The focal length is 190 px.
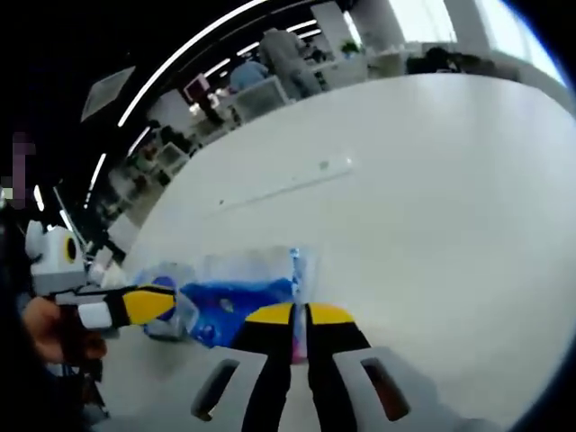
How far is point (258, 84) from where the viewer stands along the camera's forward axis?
124.5 cm

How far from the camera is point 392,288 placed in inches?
5.23

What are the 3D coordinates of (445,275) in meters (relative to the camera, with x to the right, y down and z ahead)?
(0.121, 0.045, 0.116)

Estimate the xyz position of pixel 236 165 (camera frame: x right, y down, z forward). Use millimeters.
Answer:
(-150, -137, 448)

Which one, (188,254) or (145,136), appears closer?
(188,254)

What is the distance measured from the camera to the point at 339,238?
0.614ft

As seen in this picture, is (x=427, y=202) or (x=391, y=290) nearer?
(x=391, y=290)

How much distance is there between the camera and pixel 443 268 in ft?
0.395

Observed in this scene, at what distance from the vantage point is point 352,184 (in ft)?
0.756

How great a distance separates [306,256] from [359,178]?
0.121 meters

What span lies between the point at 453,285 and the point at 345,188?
16.6 cm

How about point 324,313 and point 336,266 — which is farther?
point 336,266

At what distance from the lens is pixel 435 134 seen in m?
0.226

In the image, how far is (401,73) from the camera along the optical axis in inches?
64.78

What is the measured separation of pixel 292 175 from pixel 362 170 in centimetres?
11.2

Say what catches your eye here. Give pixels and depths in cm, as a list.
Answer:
- tissue pack (238,301): 16.0 cm

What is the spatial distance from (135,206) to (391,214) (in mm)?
5590

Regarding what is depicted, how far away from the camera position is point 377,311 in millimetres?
126
